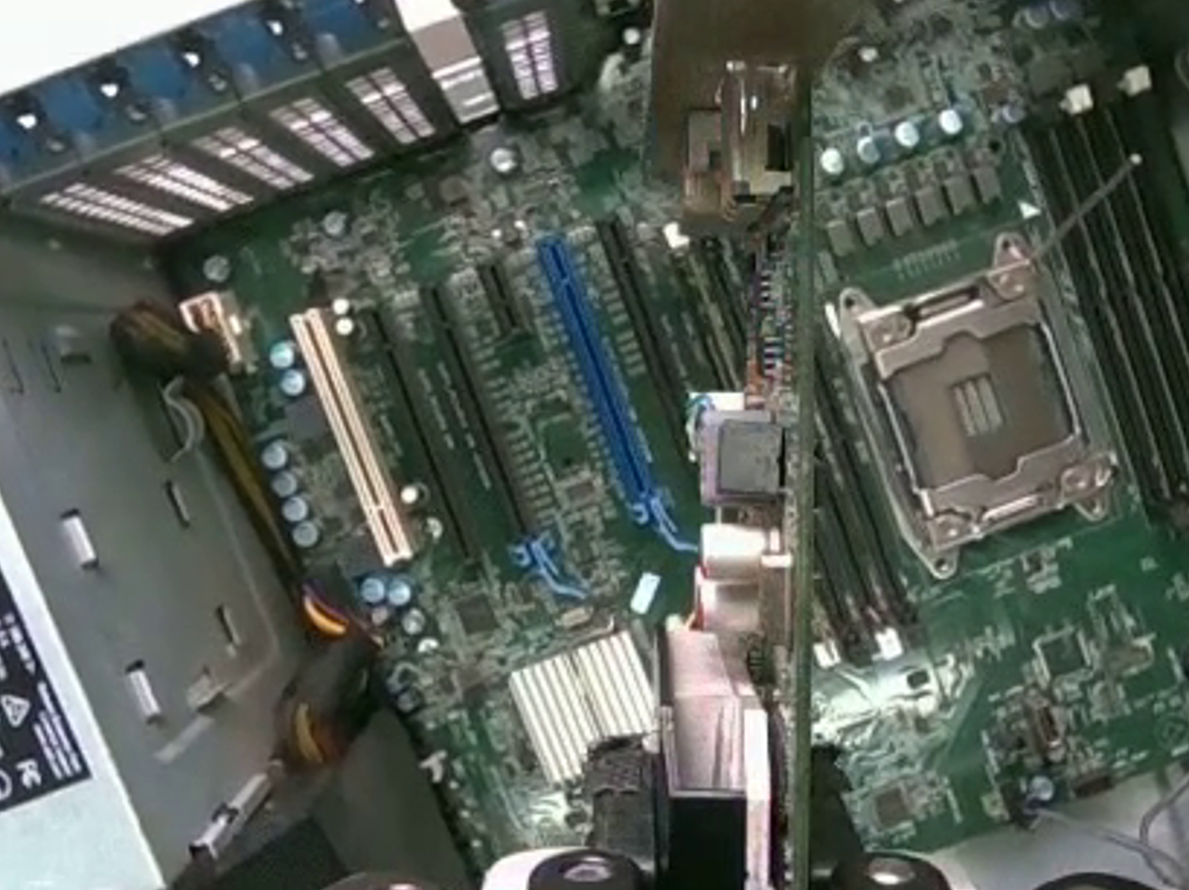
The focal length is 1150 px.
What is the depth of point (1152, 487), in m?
0.387
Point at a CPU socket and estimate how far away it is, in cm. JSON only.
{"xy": [972, 388], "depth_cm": 38.4}
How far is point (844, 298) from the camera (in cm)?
38.1
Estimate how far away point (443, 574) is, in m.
0.384
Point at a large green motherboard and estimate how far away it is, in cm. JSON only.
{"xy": [1004, 673], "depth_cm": 39.4}
